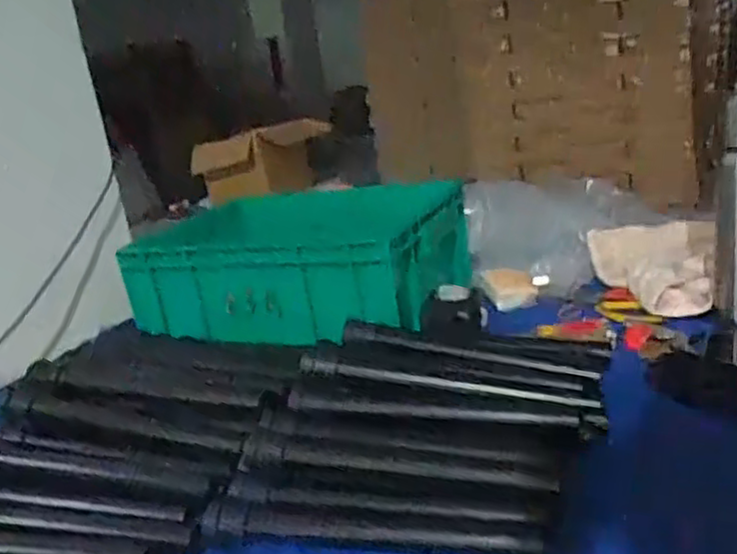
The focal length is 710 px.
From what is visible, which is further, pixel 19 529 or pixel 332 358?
pixel 332 358

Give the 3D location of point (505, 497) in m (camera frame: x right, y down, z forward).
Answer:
(0.098, 0.158, 0.509)

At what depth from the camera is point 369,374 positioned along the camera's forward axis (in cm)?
64.3

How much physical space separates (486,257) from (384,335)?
0.381 metres

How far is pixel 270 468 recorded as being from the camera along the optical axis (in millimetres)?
582

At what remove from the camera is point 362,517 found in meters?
0.530

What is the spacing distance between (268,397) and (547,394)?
0.251 meters

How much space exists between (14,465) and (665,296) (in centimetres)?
70.5

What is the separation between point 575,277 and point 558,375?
358 millimetres

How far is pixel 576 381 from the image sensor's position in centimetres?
65.1

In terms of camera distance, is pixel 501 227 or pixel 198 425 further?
pixel 501 227

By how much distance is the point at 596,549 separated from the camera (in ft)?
1.561

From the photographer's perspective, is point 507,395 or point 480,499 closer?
point 480,499

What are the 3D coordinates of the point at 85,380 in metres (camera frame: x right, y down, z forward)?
(-0.287, 0.105, 0.720)

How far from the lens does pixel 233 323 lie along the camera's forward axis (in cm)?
91.1

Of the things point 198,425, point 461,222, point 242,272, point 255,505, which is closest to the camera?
point 255,505

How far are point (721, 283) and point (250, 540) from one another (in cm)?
60.3

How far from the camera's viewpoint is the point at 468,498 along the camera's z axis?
0.516 metres

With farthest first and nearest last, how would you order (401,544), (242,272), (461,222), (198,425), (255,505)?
(461,222) → (242,272) → (198,425) → (255,505) → (401,544)

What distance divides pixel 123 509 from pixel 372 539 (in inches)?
8.66

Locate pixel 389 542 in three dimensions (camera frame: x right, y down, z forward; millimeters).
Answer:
(15, 188, 504)

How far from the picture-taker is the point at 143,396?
695 mm

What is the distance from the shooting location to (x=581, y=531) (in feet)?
1.607
